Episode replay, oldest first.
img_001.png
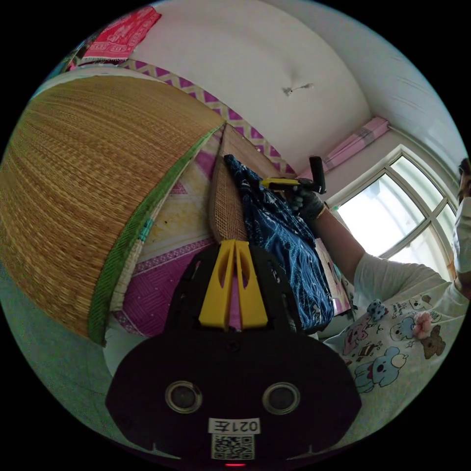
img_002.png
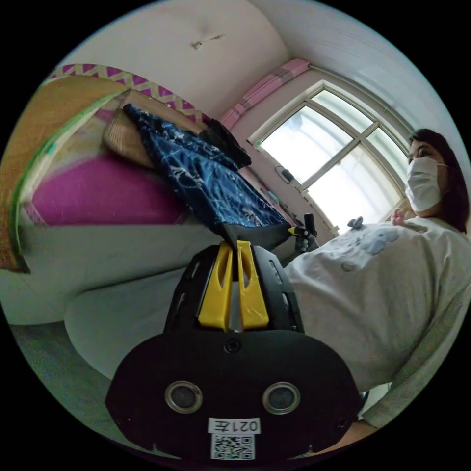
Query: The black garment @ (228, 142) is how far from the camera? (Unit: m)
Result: 0.76
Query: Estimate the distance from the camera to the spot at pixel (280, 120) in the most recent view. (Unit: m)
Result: 1.48
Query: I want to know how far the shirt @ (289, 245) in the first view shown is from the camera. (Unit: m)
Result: 0.39
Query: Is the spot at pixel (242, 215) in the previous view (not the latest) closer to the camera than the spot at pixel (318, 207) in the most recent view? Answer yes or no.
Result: yes
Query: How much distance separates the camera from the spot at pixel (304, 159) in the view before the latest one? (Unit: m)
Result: 1.87
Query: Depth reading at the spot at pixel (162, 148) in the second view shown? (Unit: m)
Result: 0.24
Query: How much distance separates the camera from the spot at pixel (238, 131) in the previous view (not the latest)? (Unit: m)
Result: 1.52
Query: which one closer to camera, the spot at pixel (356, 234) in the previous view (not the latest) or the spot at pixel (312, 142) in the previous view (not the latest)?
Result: spot at pixel (356, 234) in the previous view (not the latest)
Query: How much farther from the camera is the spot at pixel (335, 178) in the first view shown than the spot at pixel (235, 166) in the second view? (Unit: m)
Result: 0.96
